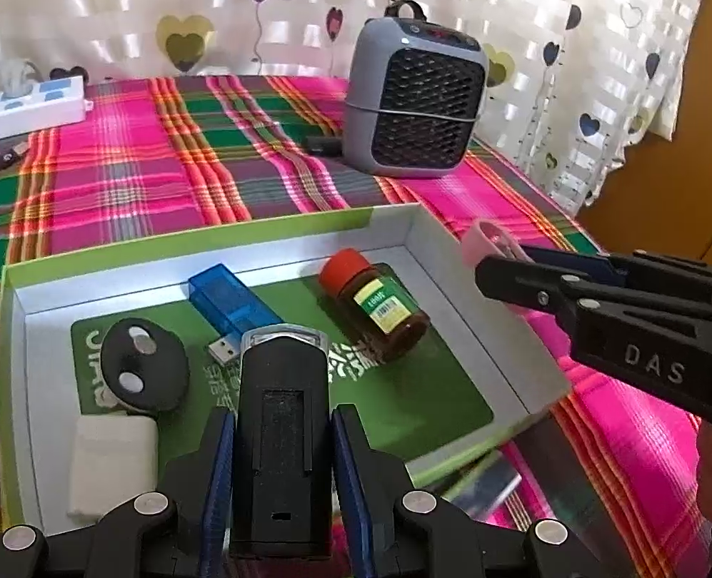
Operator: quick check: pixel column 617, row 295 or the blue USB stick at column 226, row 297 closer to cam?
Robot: pixel column 617, row 295
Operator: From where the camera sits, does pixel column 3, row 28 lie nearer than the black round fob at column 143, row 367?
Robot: No
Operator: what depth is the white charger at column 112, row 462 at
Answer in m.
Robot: 0.127
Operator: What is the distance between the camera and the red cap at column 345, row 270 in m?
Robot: 0.220
